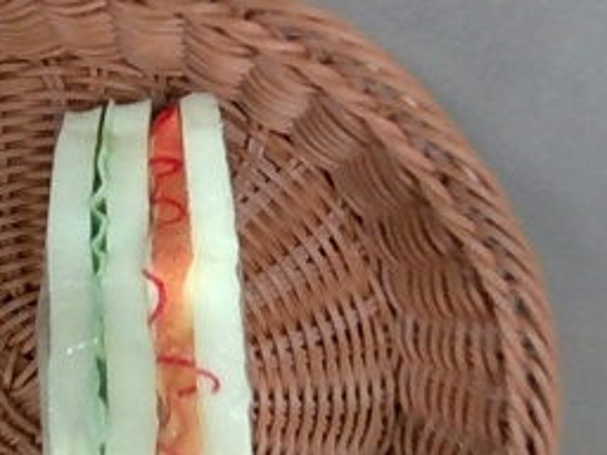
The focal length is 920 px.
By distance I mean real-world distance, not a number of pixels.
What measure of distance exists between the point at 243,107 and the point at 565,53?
0.337 ft

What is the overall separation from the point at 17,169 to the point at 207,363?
9.5 centimetres

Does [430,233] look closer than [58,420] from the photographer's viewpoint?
No

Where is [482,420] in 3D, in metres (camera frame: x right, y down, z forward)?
(0.052, 0.057, 0.282)

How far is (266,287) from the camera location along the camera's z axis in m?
0.289

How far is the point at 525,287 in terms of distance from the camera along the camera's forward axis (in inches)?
10.19

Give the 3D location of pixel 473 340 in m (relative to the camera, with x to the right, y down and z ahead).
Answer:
(0.048, 0.032, 0.275)

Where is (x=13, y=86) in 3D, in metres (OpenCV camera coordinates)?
(-0.087, -0.042, 0.266)

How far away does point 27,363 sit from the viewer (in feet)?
0.947

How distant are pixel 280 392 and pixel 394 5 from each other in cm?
12.7

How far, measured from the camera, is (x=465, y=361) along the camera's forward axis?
28.1 cm

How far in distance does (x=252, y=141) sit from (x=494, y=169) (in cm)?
8.0

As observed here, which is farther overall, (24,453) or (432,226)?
(24,453)

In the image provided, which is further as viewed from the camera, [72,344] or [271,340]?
[271,340]

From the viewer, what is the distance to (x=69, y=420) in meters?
0.213

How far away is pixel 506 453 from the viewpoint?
273 mm

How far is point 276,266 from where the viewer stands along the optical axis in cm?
28.9

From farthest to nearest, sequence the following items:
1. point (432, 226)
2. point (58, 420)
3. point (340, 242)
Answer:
point (340, 242), point (432, 226), point (58, 420)

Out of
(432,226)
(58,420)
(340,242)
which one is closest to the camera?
(58,420)

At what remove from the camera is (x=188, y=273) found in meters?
0.230

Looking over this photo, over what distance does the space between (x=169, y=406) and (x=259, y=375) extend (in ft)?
0.278

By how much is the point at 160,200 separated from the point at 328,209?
0.068 metres

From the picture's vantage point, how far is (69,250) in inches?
9.29
